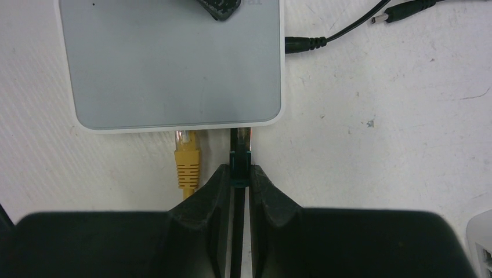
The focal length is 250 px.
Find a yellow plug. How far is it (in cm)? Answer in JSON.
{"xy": [187, 153], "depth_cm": 13.4}
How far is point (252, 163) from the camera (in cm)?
15.2
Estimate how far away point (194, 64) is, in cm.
12.0
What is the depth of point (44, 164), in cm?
14.4
